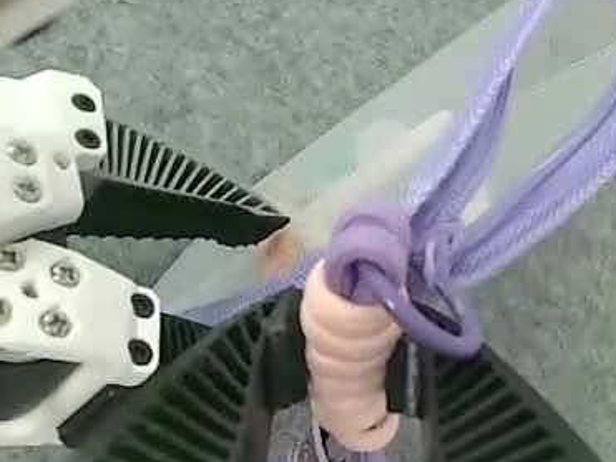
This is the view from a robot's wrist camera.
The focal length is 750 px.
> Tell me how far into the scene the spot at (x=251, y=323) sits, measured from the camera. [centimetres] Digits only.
12.8
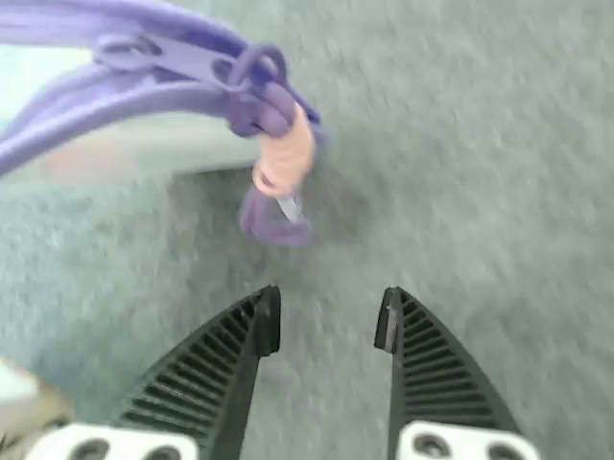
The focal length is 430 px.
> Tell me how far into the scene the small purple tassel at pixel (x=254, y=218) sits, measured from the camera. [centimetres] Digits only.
28.9
